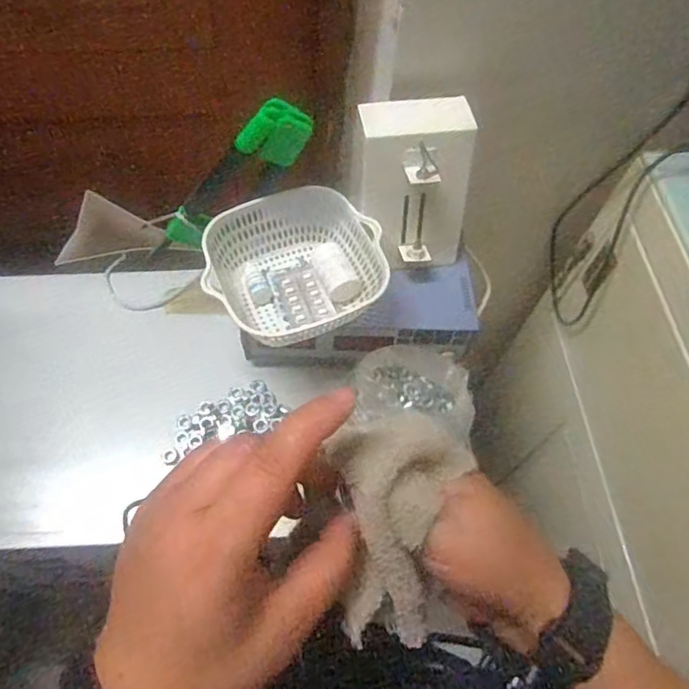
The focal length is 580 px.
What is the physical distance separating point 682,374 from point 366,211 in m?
0.36

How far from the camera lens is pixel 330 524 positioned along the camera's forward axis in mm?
261

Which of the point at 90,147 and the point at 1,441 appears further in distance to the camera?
the point at 90,147

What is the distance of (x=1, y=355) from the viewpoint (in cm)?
67.0

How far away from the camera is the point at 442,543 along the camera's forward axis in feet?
0.87

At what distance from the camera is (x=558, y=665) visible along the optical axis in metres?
0.28

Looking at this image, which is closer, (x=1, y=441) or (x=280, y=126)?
(x=280, y=126)

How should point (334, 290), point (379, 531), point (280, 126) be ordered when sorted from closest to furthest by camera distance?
point (379, 531) → point (280, 126) → point (334, 290)

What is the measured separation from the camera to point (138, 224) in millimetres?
778

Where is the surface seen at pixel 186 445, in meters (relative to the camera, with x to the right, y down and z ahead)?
(-0.174, 0.109, 0.639)

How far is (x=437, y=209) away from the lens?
60.6 centimetres

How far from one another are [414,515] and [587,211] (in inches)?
25.23

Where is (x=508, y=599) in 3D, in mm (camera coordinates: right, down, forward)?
(72, 113, 279)

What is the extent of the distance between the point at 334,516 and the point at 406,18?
467mm

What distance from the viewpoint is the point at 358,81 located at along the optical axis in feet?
2.52

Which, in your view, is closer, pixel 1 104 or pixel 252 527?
pixel 252 527

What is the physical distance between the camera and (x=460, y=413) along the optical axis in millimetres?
603

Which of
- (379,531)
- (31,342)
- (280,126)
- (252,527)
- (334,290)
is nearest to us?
(252,527)

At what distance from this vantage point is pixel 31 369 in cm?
68.6

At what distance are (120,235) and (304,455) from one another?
645 mm

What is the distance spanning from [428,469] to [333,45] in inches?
26.54

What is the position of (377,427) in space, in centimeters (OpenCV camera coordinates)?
(1.4, 3.7, 27.2)

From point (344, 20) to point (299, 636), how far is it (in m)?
0.73
